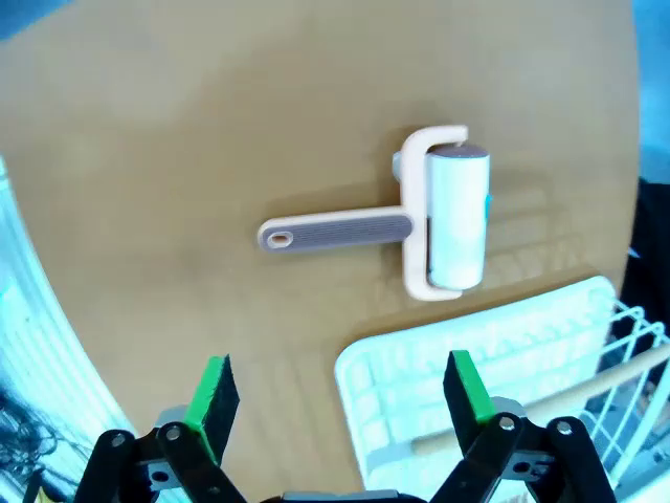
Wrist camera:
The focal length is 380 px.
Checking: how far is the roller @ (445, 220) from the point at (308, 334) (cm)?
15.5 cm.

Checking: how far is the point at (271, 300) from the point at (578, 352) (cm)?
37.0 cm.

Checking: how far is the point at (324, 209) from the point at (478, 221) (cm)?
11.7 cm.

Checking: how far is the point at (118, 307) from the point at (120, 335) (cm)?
3.3 cm.

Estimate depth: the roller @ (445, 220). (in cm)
27.0 cm.

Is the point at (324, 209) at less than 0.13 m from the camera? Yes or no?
No.

